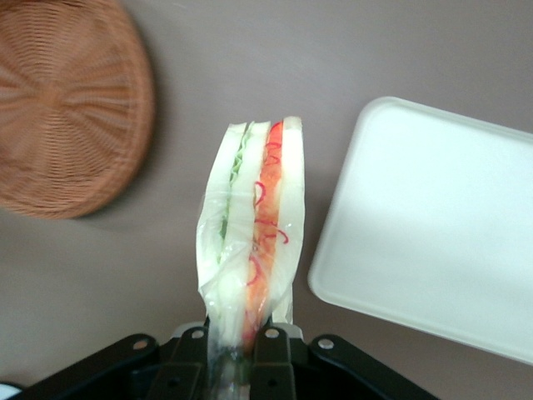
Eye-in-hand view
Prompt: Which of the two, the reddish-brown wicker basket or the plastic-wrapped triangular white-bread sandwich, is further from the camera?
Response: reddish-brown wicker basket

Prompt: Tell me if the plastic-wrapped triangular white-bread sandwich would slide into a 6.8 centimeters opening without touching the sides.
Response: Yes.

